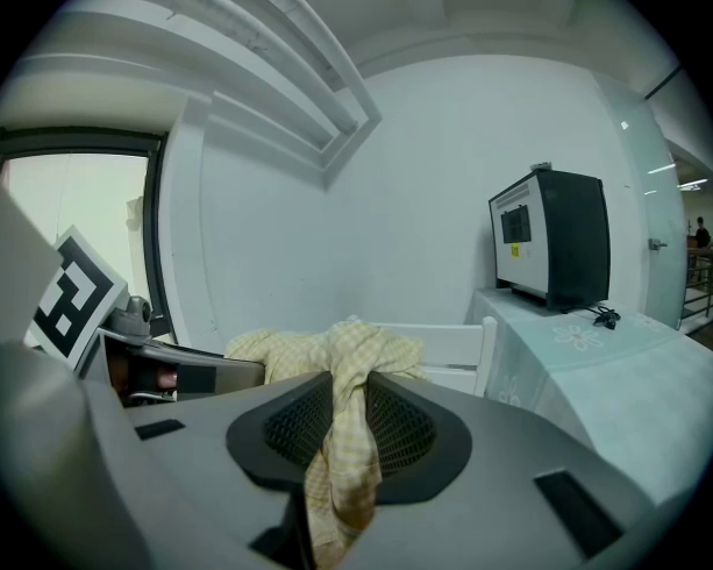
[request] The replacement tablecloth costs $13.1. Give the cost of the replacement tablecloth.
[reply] $13.1
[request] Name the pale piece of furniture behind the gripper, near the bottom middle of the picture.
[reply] A white chair
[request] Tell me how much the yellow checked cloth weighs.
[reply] I can't tell its weight from a photo.
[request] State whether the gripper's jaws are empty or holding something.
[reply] Holding something
[request] Looking at this photo, what's the depth of the point near (343, 375) (centimetres)? Leave out the unit.
[reply] 10.0
